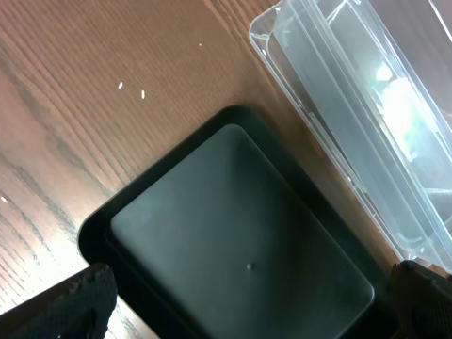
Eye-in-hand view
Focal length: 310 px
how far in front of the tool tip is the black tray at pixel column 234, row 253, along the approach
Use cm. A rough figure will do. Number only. 16
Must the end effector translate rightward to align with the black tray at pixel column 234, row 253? No
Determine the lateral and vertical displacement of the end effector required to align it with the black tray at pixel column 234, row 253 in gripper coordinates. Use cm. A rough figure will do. left: 2, down: 13
